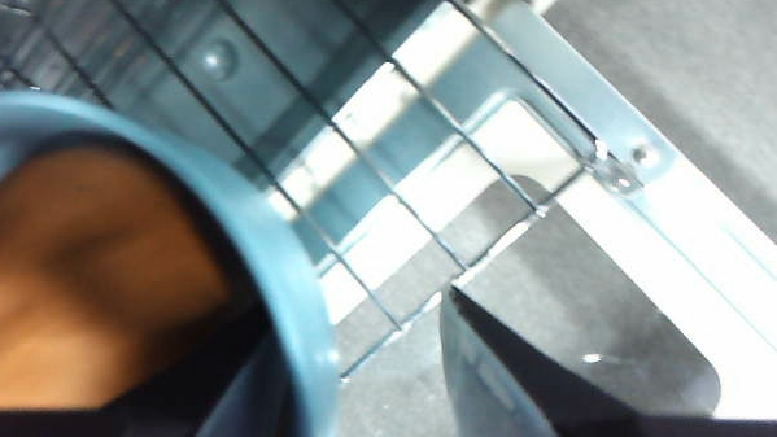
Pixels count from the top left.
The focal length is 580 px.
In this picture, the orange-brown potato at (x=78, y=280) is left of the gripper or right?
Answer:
left
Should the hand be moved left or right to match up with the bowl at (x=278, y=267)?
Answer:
left
